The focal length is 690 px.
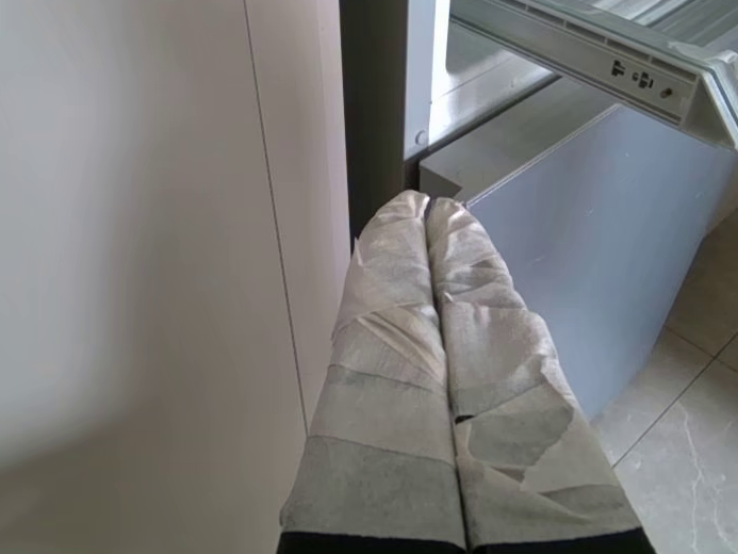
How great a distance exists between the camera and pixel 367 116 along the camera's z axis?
52.5cm

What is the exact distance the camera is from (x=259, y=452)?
677mm

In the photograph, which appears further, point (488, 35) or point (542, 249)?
point (542, 249)

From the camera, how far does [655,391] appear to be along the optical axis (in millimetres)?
1412

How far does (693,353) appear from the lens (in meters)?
1.466

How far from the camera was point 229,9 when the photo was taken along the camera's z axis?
0.376 metres

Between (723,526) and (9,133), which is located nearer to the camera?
(9,133)

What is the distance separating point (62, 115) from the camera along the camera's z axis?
34.5cm

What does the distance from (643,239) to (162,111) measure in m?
0.640

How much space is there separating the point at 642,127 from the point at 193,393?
0.458m

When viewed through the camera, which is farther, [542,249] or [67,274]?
[542,249]

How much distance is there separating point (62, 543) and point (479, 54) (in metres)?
0.496

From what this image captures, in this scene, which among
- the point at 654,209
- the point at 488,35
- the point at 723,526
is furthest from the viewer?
the point at 723,526

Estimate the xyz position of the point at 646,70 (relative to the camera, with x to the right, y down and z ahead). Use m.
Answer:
(0.169, -0.127, 0.431)

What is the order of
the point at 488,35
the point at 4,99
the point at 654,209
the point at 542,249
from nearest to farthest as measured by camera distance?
the point at 4,99 → the point at 488,35 → the point at 542,249 → the point at 654,209

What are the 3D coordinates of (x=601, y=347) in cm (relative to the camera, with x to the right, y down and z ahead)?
(32.8, 10.0, 101.3)

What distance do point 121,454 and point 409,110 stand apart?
0.335 m

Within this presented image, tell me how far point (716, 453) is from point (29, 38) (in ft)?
4.472

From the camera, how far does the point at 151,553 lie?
64.4 centimetres

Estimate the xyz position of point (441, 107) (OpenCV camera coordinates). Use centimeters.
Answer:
(5.3, -13.0, 53.5)

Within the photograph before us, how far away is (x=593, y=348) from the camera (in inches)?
38.61

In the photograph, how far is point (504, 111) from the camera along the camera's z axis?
584 mm

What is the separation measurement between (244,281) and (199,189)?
102mm
